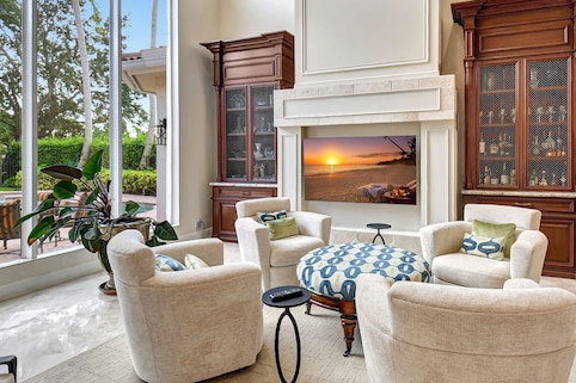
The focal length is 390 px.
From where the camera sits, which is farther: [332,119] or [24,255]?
[332,119]

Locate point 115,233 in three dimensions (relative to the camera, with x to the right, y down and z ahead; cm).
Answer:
(-156, 37, 370)

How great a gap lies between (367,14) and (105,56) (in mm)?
3223

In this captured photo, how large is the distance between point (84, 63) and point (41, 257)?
85.4 inches

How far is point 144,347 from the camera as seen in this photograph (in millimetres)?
2209

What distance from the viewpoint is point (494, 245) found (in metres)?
3.09

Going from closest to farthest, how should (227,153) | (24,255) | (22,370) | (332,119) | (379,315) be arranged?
(379,315)
(22,370)
(24,255)
(332,119)
(227,153)

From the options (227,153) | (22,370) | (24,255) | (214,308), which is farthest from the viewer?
(227,153)

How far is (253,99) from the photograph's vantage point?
574 centimetres

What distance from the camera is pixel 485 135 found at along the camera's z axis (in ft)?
14.0

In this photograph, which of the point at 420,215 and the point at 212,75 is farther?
the point at 212,75

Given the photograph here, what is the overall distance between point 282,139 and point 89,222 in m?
2.59

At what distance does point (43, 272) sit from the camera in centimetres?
415

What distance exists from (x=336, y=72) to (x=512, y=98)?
213cm

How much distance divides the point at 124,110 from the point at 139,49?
35.1 inches

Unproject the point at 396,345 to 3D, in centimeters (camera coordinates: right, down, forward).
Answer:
(39, 55, 137)

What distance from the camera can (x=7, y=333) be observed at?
3099 millimetres

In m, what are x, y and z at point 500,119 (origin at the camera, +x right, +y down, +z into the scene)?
(2.45, -0.83, 4.22)

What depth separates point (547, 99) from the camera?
157 inches

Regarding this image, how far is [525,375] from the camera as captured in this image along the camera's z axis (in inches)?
48.3

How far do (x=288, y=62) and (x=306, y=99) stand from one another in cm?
84

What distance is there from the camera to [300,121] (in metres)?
5.14

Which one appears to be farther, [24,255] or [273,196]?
[273,196]
